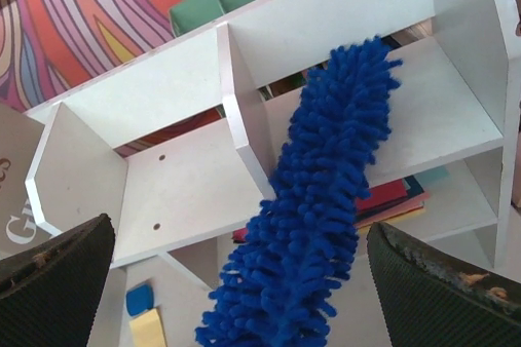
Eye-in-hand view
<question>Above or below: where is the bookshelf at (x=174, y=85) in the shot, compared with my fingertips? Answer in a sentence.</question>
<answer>In the shot, the bookshelf at (x=174, y=85) is above the fingertips.</answer>
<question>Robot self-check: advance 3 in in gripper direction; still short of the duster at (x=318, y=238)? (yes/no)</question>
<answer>no</answer>
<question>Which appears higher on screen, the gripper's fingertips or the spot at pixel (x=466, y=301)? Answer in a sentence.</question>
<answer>The gripper's fingertips are higher in the camera image.</answer>
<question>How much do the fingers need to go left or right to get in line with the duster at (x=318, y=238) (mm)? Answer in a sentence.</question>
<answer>Compared with the fingertips, the duster at (x=318, y=238) sits off to the side by 50 mm to the right.</answer>
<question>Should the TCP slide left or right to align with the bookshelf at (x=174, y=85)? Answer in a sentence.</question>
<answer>In this image, the bookshelf at (x=174, y=85) sits on the gripper's left.</answer>
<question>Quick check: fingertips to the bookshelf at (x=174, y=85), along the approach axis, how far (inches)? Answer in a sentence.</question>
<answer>Only counting the approach direction, the bookshelf at (x=174, y=85) is forward of the fingertip plane by 10.1 in.</answer>
